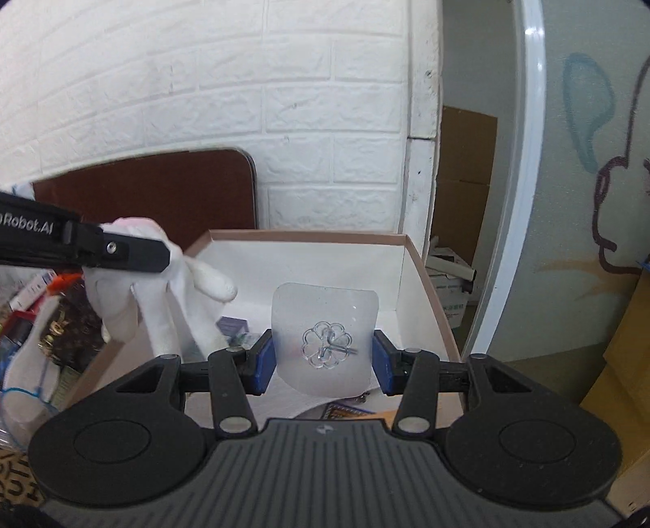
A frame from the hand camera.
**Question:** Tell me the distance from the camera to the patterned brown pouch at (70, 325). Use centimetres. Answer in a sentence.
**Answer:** The patterned brown pouch at (70, 325) has a depth from the camera of 28.1 centimetres.

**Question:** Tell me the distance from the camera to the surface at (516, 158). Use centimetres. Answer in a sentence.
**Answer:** The surface at (516, 158) has a depth from the camera of 36.5 centimetres.

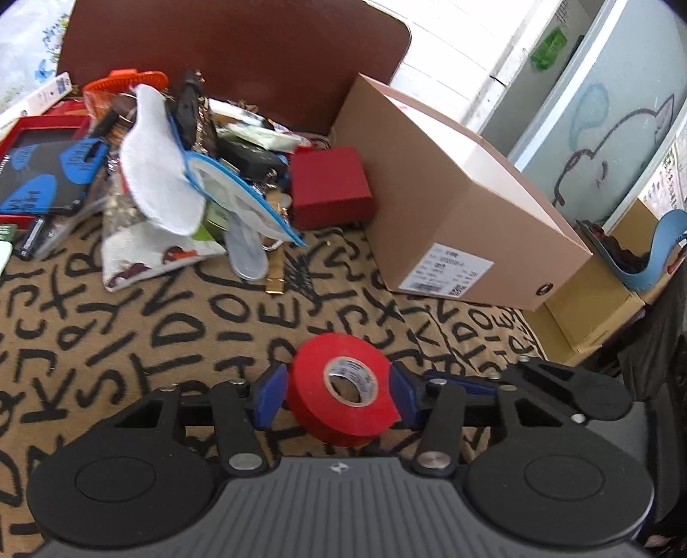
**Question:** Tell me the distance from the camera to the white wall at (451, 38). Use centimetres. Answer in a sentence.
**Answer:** The white wall at (451, 38) has a depth from the camera of 39.1 centimetres.

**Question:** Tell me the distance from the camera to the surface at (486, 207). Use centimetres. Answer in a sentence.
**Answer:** The surface at (486, 207) has a depth from the camera of 20.8 centimetres.

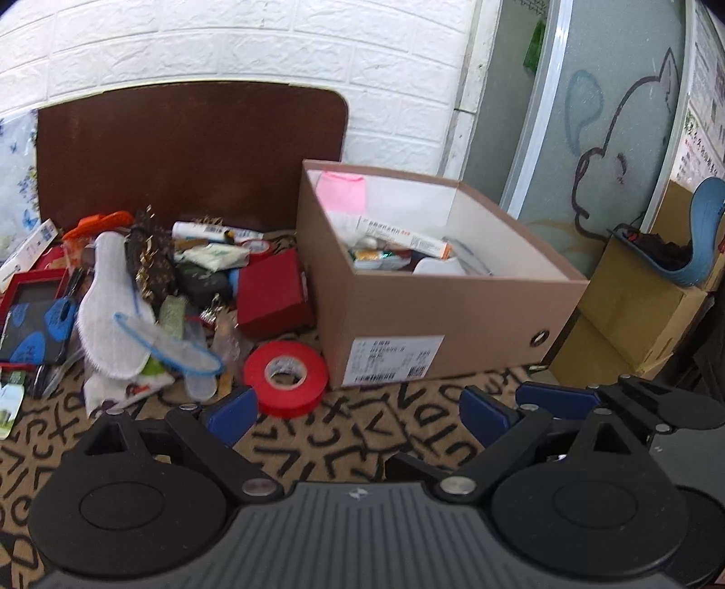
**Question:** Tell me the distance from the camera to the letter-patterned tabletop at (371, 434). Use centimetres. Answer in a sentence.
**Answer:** The letter-patterned tabletop at (371, 434) has a depth from the camera of 25.9 centimetres.

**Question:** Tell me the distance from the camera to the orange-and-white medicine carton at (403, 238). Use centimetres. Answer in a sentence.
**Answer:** The orange-and-white medicine carton at (403, 238) has a depth from the camera of 38.7 centimetres.

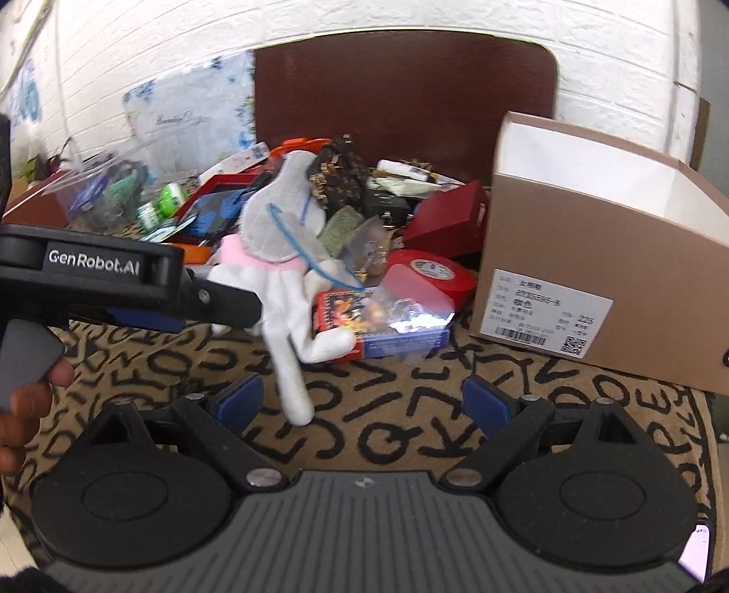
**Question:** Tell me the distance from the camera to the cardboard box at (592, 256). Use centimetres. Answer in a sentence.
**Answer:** The cardboard box at (592, 256) has a depth from the camera of 15.7 centimetres.

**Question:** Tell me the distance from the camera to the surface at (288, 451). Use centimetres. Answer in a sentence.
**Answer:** The surface at (288, 451) has a depth from the camera of 17.1 centimetres.

